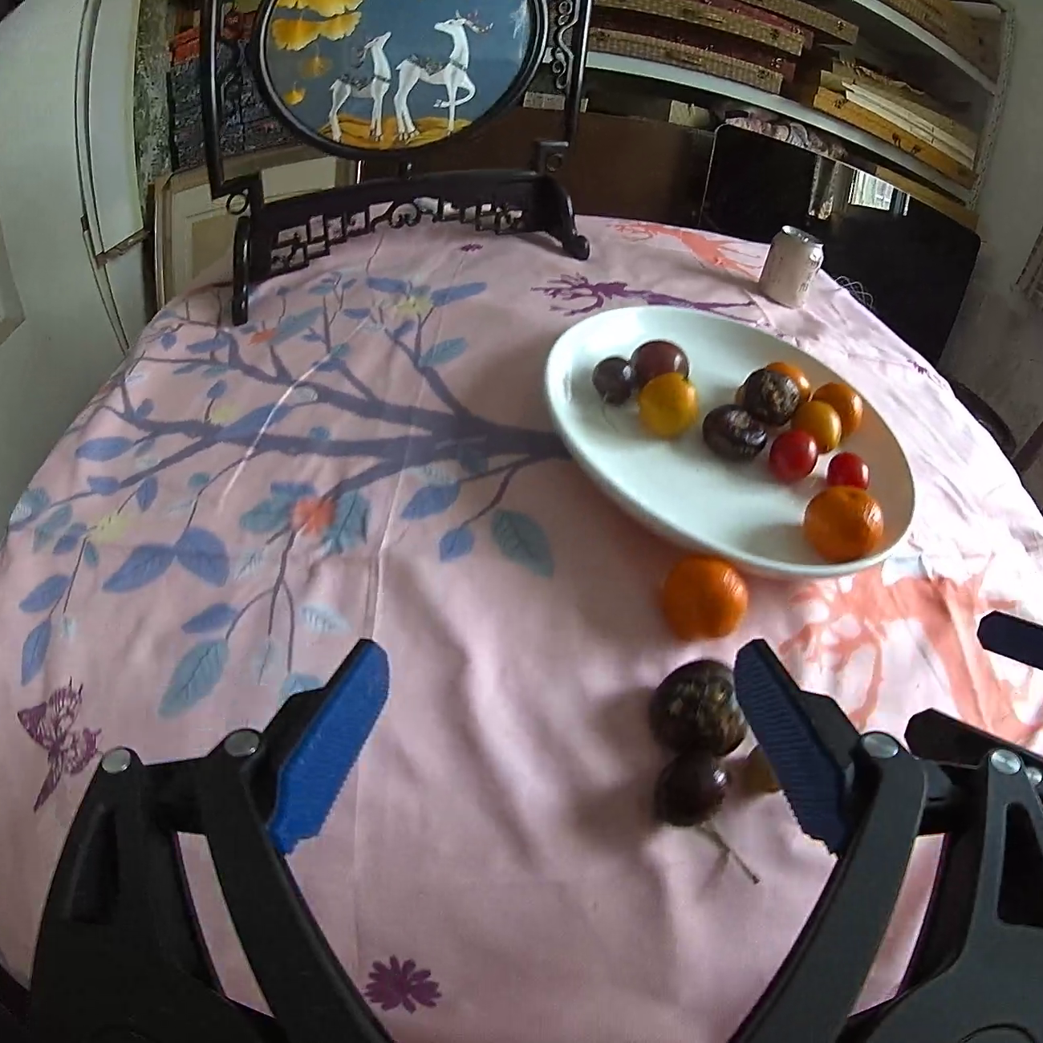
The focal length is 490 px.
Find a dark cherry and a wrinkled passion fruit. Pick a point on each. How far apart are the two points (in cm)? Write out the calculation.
Dark cherry: at (690, 791), depth ≈ 15.2 cm
Wrinkled passion fruit: at (730, 432), depth ≈ 28.1 cm
Difference in the image plane ≈ 15.7 cm
Depth difference = 28.1 − 15.2 = 12.9 cm
Total distance = √(difference in the image plane² + depth difference²) = √(15.7² + 12.9²) = 20.3 cm
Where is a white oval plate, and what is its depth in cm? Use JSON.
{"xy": [704, 501], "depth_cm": 26.6}
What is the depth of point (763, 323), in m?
0.453
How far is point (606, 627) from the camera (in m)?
0.216
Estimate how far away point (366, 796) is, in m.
0.152
